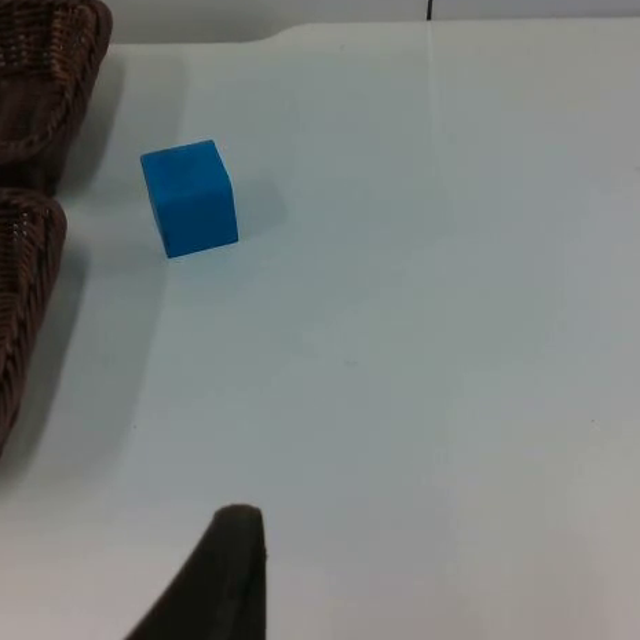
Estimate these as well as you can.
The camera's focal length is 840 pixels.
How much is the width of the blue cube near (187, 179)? Roughly 4.9 centimetres.
